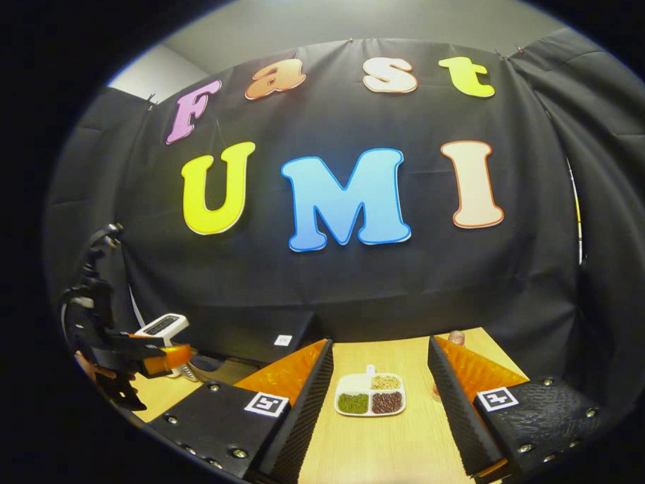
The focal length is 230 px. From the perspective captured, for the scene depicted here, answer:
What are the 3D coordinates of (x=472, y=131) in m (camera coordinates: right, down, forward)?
(0.434, -0.401, 0.501)

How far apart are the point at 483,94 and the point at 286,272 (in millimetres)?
966

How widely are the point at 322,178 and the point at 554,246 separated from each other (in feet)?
2.547

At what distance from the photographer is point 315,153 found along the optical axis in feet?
1.987

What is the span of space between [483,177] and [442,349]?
24.89 inches

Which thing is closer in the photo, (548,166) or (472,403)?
(472,403)

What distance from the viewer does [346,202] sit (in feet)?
1.980

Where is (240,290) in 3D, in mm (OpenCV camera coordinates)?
(-282, 178, 709)

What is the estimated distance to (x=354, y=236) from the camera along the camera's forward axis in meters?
0.613

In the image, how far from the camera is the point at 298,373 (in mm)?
98

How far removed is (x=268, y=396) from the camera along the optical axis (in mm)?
70

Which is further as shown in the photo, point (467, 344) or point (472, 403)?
point (467, 344)

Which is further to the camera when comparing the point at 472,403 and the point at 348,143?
the point at 348,143

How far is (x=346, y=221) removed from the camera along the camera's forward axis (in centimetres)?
60.9

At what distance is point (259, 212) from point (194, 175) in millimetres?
328

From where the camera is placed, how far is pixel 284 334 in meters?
0.443

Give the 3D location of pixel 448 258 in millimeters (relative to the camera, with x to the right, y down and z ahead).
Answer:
(353, 51, 562)

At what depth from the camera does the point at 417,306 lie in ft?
1.969

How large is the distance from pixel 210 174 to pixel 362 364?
0.818 meters

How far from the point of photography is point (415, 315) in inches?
23.83

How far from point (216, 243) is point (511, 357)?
113.2 centimetres
